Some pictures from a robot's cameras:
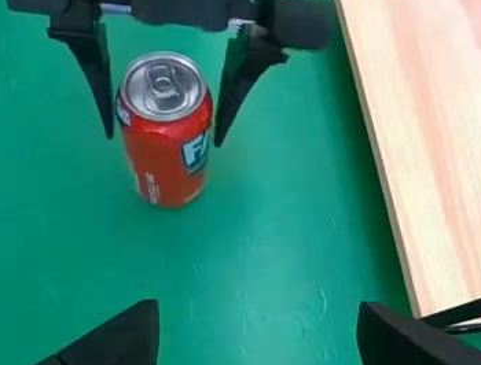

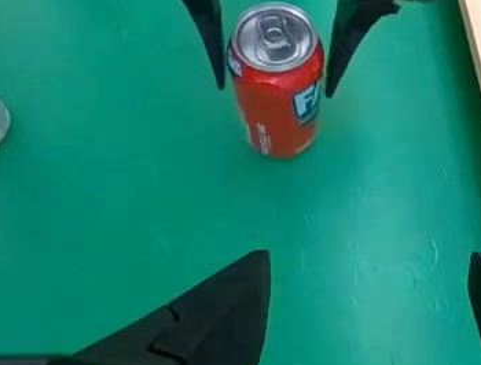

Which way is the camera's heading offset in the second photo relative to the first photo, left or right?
left

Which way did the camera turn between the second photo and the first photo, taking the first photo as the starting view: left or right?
left

